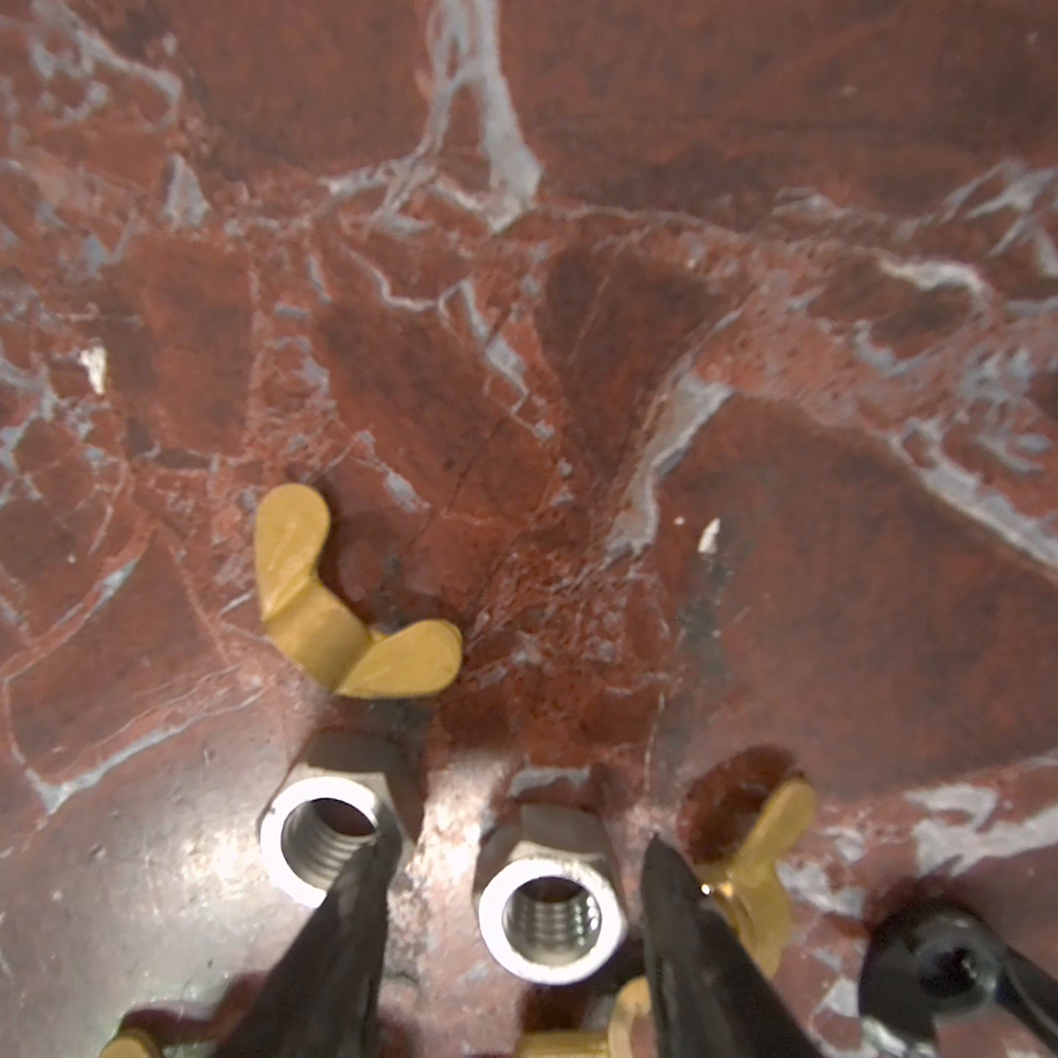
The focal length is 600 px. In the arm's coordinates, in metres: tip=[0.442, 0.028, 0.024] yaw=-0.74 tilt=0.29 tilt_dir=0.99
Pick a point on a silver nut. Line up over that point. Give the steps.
Silver nut: pixel (562, 945)
Going straight down, the gripper lands at: (503, 860)
Error right in the image ≈ 0.010 m
Error up in the image ≈ -0.017 m
Image right, in the arm's axes = (cos(yaw), sin(yaw)) = (cos(-0.74), sin(-0.74)) = (0.738, -0.674)
Image up, in the arm's axes = (-sin(yaw), cos(yaw)) = (0.674, 0.738)
Move = error right * image right + error up * image up = 0.010 * (0.738, -0.674) + (-0.017) * (0.674, 0.738) = (-0.004, -0.019) m
Goal = tip + move = (0.442, 0.028) + (-0.004, -0.019) = (0.438, 0.009) m
Distance to move = sqrt((-0.004)^2 + (-0.019)^2) = 0.019 m
Already lined up (within 0.02 m)? 0.019 < 0.02, so yes
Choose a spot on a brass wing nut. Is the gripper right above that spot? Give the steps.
Brass wing nut: pixel (363, 663)
Going straight down, the gripper lands at: (503, 860)
Error right in the image ≈ -0.023 m
Error up in the image ≈ 0.031 m
Image right, in the arm's axes = (cos(yaw), sin(yaw)) = (cos(-0.74), sin(-0.74)) = (0.738, -0.674)
Image up, in the arm's axes = (-sin(yaw), cos(yaw)) = (0.674, 0.738)
Move = error right * image right + error up * image up = -0.023 * (0.738, -0.674) + 0.031 * (0.674, 0.738) = (0.004, 0.038) m
Goal = tip + move = (0.442, 0.028) + (0.004, 0.038) = (0.446, 0.066) m
Distance to move = sqrt(0.004^2 + 0.038^2) = 0.038 m
Lined up (within 0.02 m)? 0.038 >= 0.02, so no
